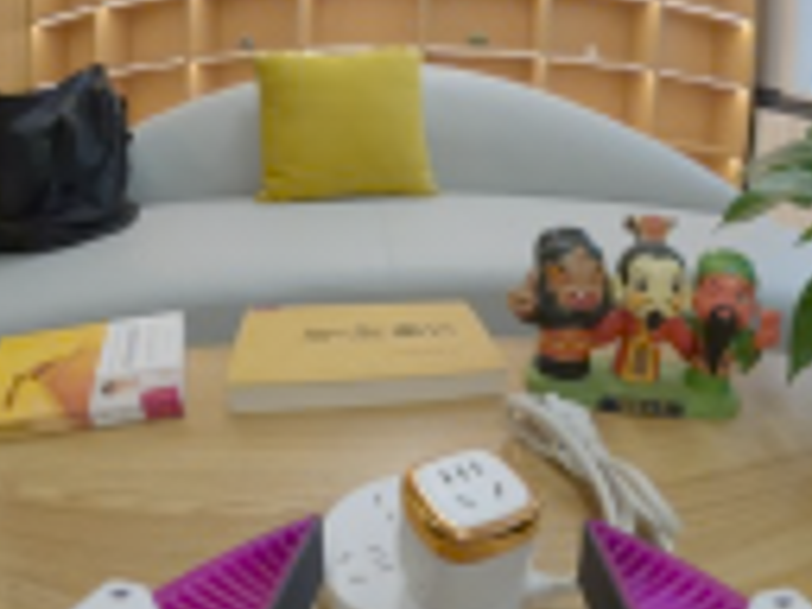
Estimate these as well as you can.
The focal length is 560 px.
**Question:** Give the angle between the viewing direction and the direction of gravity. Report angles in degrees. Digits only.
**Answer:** 67

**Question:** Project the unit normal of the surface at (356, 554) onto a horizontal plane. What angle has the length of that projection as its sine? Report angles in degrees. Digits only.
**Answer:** 2

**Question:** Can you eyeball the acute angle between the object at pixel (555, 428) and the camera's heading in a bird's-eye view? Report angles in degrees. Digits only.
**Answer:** 24

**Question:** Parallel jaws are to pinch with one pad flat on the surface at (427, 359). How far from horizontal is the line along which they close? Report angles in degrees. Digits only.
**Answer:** 87

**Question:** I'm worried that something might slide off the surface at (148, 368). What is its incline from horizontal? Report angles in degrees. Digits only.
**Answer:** 2

